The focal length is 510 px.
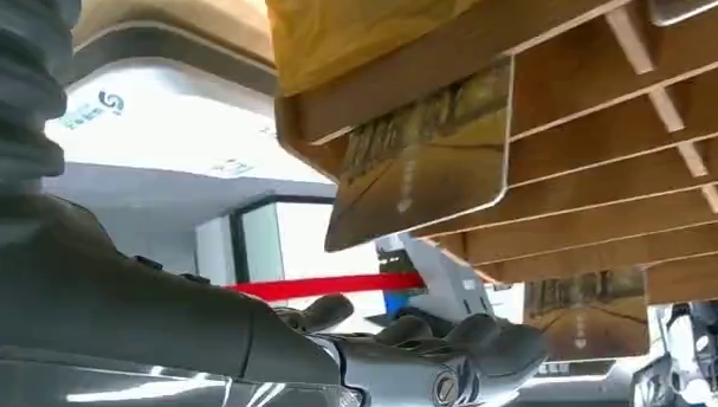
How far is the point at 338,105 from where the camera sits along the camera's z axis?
0.151 meters

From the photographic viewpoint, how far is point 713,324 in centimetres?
175.9

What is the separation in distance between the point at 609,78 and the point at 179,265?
178.97 inches

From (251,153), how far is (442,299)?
1.297 meters

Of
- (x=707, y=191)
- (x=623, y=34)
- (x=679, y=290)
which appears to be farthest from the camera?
(x=679, y=290)

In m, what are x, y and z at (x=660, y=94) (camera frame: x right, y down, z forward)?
(0.073, -0.026, 0.116)

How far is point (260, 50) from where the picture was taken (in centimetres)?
23.3

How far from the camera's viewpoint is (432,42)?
0.419 ft

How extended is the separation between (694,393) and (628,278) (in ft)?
6.444

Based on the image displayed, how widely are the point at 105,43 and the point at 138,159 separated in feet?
0.260

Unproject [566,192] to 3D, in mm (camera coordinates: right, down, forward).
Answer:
(68, -4, 163)

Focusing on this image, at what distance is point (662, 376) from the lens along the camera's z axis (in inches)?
188.01

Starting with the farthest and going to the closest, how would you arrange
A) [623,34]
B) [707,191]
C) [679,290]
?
[679,290] > [707,191] > [623,34]

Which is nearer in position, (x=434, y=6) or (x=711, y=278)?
(x=434, y=6)

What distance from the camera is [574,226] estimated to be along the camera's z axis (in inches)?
7.44

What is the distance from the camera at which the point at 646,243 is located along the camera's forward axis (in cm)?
19.0

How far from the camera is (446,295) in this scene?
4.911 feet

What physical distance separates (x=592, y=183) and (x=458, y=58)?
69 millimetres

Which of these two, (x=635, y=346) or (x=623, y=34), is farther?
(x=635, y=346)

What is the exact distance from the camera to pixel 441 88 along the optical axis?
0.126m

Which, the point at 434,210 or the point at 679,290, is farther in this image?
the point at 679,290

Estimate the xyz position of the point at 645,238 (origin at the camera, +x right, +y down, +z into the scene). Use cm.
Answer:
(11.3, 1.4, 19.1)

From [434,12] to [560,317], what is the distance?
0.145 metres
